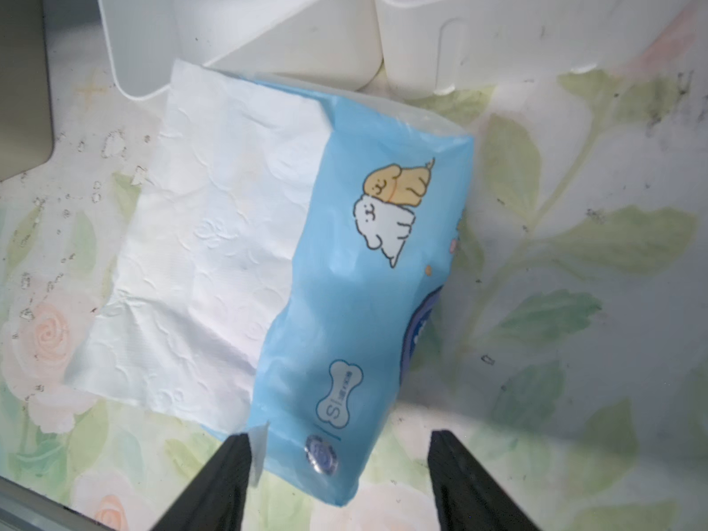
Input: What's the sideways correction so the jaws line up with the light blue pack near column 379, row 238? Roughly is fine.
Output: right: 16 millimeters
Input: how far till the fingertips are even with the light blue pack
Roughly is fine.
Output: roughly 37 millimeters
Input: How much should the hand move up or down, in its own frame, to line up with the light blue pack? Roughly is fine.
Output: up: 51 millimeters
